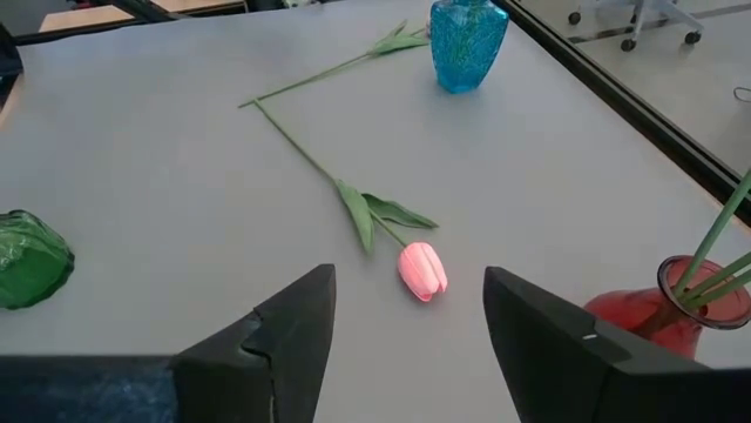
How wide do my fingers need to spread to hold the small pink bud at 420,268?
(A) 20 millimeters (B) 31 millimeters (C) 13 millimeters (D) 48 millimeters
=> B
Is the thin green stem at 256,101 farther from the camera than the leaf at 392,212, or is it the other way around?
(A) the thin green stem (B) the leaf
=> A
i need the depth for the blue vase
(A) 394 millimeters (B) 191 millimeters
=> A
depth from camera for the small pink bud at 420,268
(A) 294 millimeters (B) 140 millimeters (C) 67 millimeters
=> A
